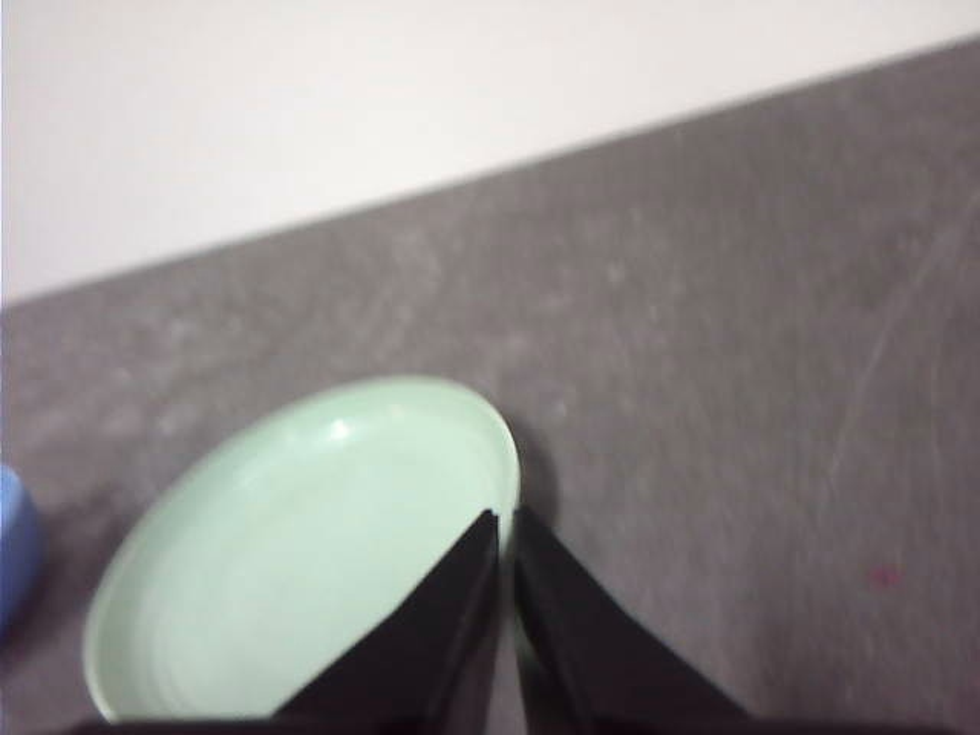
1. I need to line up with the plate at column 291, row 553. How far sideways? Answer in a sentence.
Lining my fingers up with the plate at column 291, row 553 takes a sideways move of 10.1 cm left.
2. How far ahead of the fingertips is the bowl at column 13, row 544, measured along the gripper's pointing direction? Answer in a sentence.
Along where the gripper points, the separation between its tips and the bowl at column 13, row 544 is 17.8 cm.
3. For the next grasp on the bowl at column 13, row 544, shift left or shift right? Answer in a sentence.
Measured against the claw, the bowl at column 13, row 544 lies left.
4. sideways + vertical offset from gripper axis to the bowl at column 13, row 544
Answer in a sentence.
Aligning the claw with the bowl at column 13, row 544 in the tool frame takes 23.8 cm left and 13.1 cm down.
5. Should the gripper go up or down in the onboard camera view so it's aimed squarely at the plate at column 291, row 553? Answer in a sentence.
In image space, the end effector points at the plate at column 291, row 553 after moving down.
